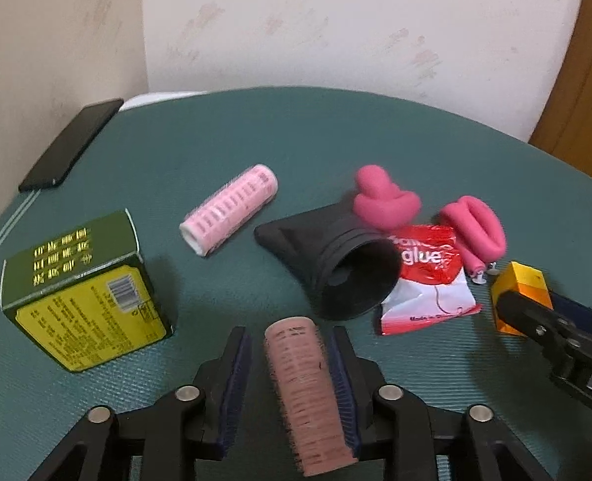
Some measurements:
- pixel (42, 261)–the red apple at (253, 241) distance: Not in view
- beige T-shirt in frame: N
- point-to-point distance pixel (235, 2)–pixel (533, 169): 0.500 metres
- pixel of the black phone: (70, 151)
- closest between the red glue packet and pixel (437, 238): The red glue packet
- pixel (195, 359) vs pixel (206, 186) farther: Pixel (206, 186)
